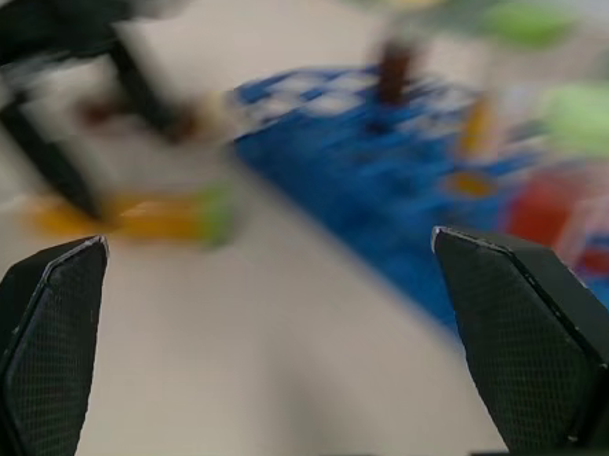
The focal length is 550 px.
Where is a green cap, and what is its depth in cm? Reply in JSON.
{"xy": [525, 24], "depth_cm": 23.8}
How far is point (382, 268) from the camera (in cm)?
27.4
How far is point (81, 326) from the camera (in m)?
0.09
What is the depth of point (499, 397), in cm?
8.1
